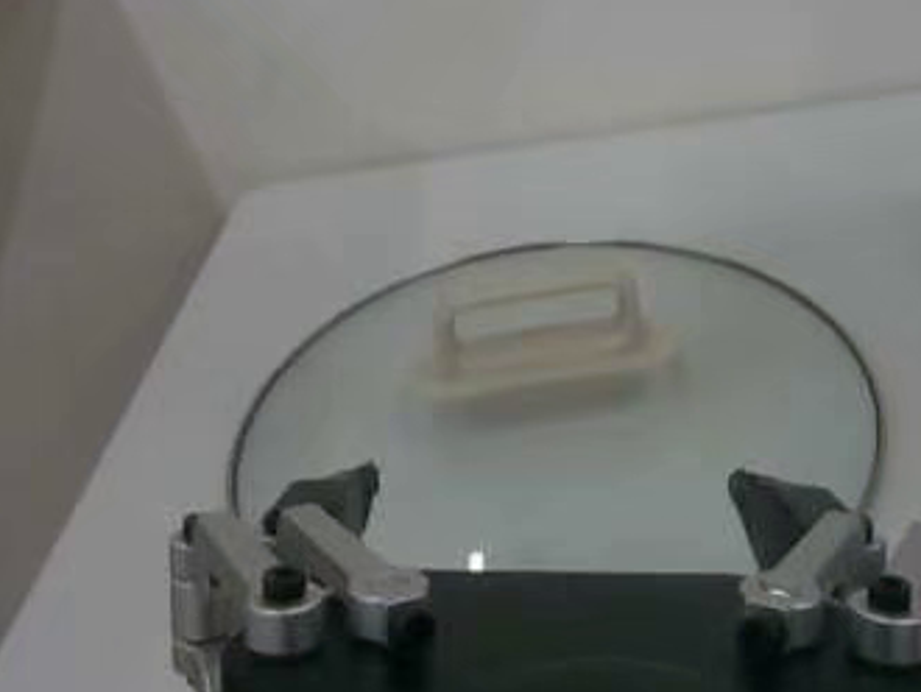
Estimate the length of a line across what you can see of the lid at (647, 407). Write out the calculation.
True size ≈ 28.0 cm
Edges: (252, 407), (877, 407)
Size in the image = 877 − 252 = 625 px
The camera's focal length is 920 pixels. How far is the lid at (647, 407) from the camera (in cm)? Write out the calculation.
Distance = focal length × true size / size in the image = 920 × 28.0 / 625 = 41.2 cm
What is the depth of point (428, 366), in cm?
39.7
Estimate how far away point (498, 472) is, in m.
0.38
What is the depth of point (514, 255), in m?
0.52
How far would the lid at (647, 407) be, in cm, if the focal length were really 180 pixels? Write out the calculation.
Distance = focal length × true size / size in the image = 180 × 28.0 / 625 = 8.1 cm
